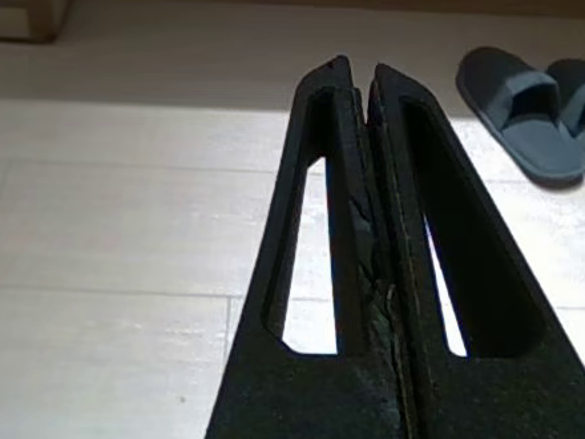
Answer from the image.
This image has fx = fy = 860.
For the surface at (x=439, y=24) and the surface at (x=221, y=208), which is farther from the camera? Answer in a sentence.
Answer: My answer is the surface at (x=439, y=24).
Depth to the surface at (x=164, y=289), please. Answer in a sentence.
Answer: I'd say 94.5 cm.
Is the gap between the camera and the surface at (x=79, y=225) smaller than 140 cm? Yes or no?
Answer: yes
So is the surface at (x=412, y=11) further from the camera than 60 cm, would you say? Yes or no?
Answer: yes
